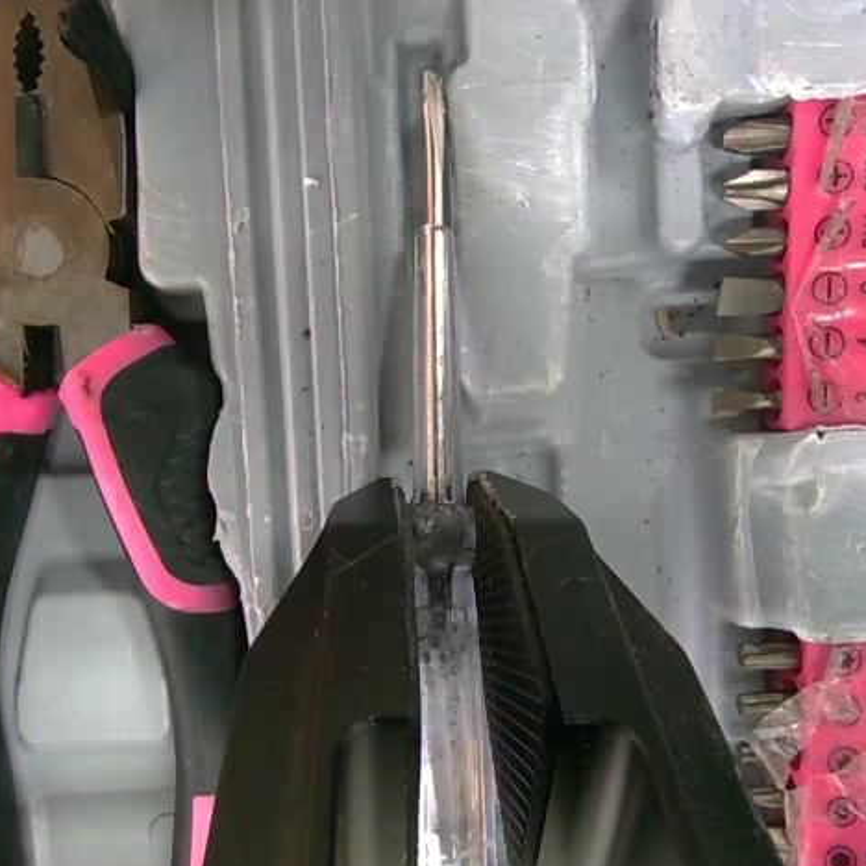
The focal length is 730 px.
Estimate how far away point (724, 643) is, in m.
0.116
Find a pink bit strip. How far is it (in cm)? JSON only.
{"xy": [824, 371], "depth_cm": 10.4}
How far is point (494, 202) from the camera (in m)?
0.106
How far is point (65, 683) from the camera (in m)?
0.120
